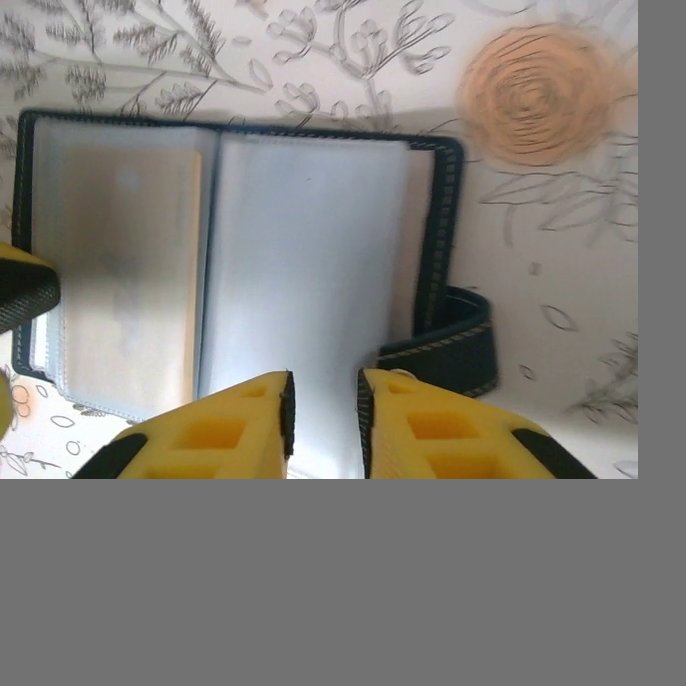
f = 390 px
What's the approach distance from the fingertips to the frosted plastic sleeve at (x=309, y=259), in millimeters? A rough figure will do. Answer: 26
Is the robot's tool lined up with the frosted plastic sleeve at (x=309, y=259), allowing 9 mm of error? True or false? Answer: False
